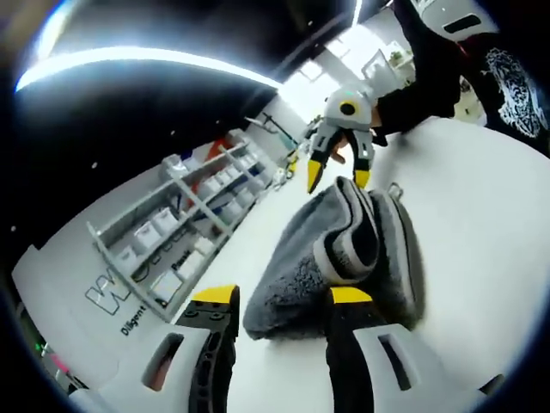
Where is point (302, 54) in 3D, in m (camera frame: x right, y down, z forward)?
(0.759, -4.775, 4.264)

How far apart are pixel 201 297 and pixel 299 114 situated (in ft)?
20.245

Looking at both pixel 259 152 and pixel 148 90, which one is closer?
pixel 148 90

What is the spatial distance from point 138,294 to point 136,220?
3.492 feet

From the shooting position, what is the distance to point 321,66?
4.353m

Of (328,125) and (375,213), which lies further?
(328,125)

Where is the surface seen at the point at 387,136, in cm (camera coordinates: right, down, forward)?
(29.6, -18.9, 40.6)

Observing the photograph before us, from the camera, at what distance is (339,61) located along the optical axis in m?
4.035

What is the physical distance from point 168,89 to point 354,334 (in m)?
3.205

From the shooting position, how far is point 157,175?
295.4 cm

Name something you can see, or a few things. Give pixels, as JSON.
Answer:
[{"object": "paler edge band", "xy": [322, 259]}]

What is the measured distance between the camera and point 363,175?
0.791 ft

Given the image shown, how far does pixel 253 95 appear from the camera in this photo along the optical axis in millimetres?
4623

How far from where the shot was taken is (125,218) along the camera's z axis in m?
1.714

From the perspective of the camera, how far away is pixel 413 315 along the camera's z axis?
88 mm

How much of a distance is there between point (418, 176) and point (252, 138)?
645.3 cm

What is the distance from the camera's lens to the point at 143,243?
162.0cm

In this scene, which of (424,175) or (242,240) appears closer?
(424,175)
